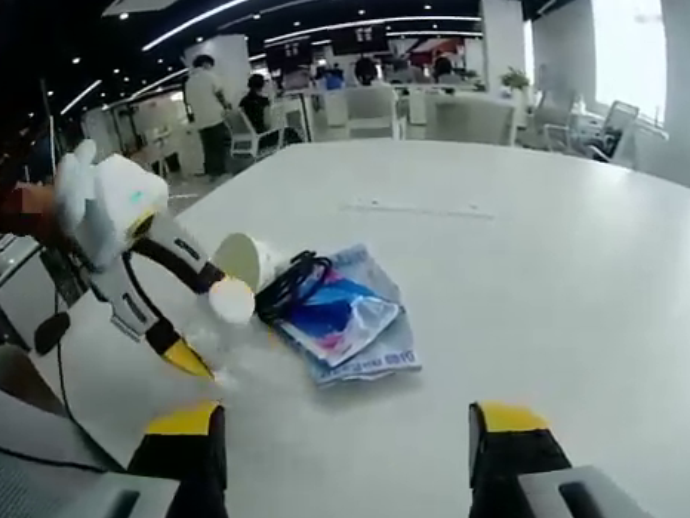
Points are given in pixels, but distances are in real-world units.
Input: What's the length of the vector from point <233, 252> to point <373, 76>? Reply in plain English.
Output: About 2.79 metres apart.
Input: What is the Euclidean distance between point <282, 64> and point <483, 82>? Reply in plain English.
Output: They're about 3.63 metres apart.
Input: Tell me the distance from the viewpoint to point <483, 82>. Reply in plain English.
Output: Approximately 4.58 metres.
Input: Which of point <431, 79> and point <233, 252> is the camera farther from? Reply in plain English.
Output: Point <431, 79> is the more distant one.
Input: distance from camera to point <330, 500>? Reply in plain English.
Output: About 0.19 metres.
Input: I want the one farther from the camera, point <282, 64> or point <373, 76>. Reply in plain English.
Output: My answer is point <282, 64>.
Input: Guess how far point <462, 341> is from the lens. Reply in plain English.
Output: I'd say 0.31 metres.
